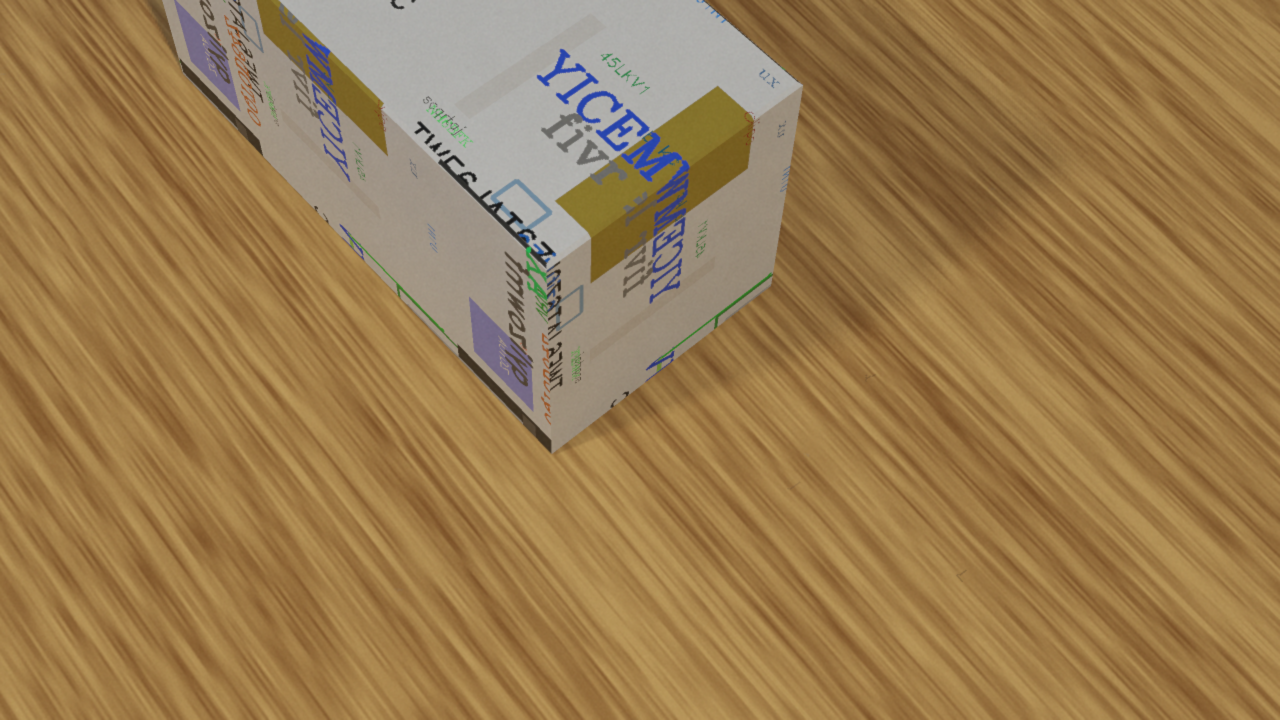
How much more distant from the viewpoint is the point at (x=56, y=177) than the point at (x=375, y=139)?
1) 12.6 centimeters 2) 6.2 centimeters
2)
Report the depth value at the point at (x=939, y=366).
1) 40.1 centimeters 2) 57.7 centimeters
1)
Find the depth of the point at (x=995, y=169).
1) 42.7 centimeters 2) 100.8 centimeters 3) 154.9 centimeters 4) 65.6 centimeters
1)
